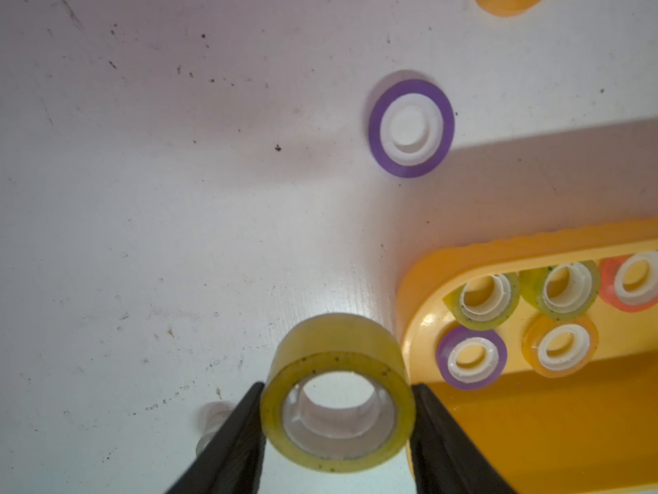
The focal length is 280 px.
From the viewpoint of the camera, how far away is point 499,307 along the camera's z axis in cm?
19.3

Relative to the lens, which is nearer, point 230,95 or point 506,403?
point 230,95

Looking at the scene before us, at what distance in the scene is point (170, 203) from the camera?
0.191m

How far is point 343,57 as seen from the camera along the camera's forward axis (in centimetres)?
16.6

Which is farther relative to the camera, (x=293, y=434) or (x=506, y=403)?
(x=506, y=403)

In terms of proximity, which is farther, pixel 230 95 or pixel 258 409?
pixel 230 95

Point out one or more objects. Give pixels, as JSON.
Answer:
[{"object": "yellow transparent tape roll", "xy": [336, 343]}, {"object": "yellow-orange storage box", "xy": [432, 264]}]

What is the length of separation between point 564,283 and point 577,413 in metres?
0.099

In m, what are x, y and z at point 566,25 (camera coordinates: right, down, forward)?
(0.142, -0.124, 0.159)

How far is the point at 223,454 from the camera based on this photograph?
0.216 feet

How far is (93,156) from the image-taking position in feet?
0.600

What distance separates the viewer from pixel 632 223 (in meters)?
0.178

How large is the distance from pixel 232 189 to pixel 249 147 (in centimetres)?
2.9

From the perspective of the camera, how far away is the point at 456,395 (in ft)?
0.764

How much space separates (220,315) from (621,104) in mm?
306

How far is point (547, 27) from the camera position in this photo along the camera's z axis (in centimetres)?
16.0

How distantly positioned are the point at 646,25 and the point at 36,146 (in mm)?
385

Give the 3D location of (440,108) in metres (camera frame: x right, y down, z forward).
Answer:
(0.068, -0.079, 0.167)
